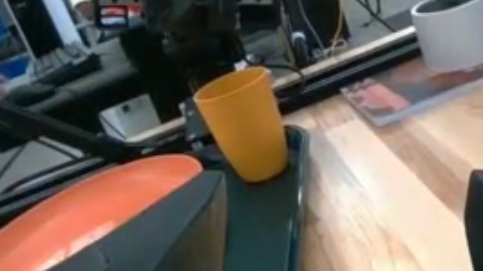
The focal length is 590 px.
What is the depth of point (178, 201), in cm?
9.1
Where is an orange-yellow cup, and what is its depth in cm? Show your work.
Location: (236, 102)
Opposite edges: (217, 141), (280, 110)
Span in pixels = √((280 − 217)² + (141 − 110)²) = 70 px
Physical span ≈ 7.2 cm
Distance from the camera = focal length × physical span / span in pixels = 590 × 7.2 / 70 = 60.7 cm
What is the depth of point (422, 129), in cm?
59.6
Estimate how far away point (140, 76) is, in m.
1.189
